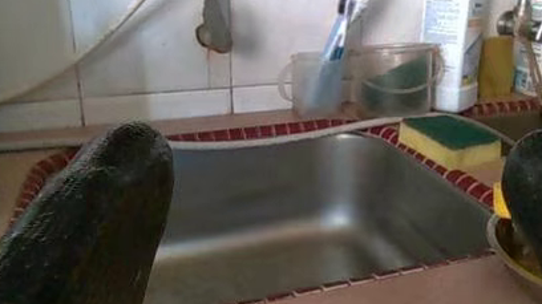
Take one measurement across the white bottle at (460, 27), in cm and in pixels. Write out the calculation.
Real size: about 7.8 cm
Endpoints: (423, 26), (482, 29)
Size in pixels = sqrt((482 - 423)^2 + (29 - 26)^2) = 59 px
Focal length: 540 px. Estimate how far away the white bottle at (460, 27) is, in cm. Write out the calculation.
Depth = focal length * real size / size in pixels = 540 * 7.8 / 59 = 71.4 cm
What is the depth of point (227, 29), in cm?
62.5
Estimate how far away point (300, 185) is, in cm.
68.8
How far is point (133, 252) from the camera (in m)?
0.081
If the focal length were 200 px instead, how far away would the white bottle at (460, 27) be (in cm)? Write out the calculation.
Depth = focal length * real size / size in pixels = 200 * 7.8 / 59 = 26.4 cm
